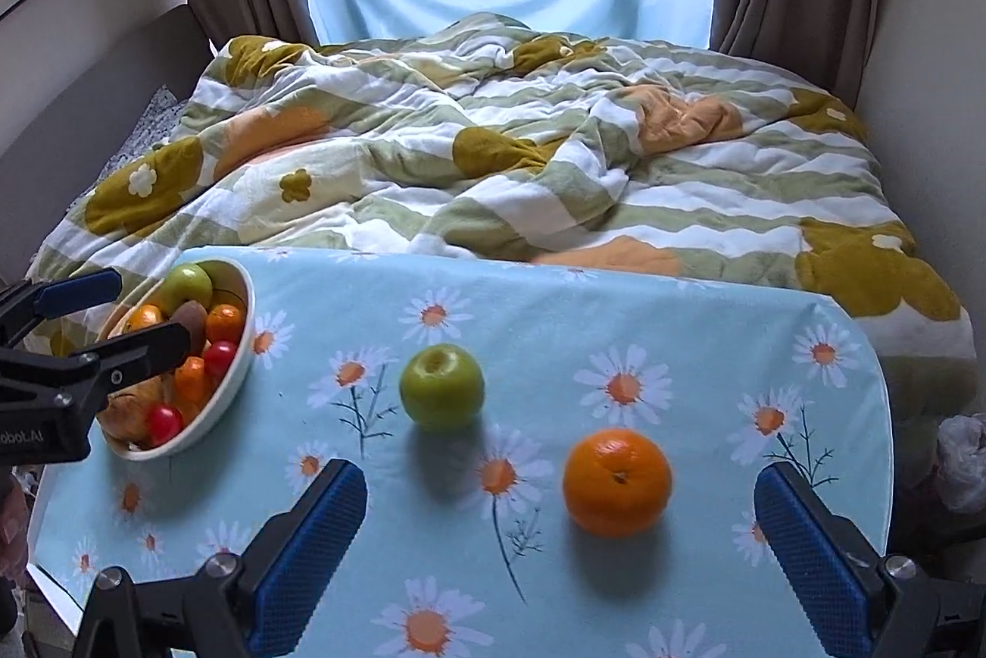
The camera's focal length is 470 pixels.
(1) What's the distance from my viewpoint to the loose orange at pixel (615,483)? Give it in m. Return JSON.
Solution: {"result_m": 0.219}
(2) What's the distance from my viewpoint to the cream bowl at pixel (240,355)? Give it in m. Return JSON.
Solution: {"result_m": 0.281}
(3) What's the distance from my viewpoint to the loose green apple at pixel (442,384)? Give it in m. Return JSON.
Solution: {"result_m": 0.251}
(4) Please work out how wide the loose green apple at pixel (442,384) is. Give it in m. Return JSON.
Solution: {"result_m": 0.050}
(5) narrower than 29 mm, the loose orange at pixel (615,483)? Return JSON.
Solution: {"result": false}
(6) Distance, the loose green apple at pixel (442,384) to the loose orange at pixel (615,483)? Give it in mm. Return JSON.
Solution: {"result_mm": 107}
